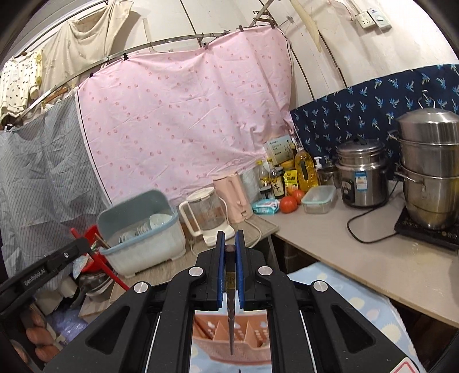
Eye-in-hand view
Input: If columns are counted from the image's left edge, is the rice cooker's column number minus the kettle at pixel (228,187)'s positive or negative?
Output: positive
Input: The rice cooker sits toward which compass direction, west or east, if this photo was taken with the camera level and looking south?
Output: west
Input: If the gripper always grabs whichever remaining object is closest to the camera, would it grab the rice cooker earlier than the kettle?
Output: yes
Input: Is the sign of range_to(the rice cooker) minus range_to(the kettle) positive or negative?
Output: negative
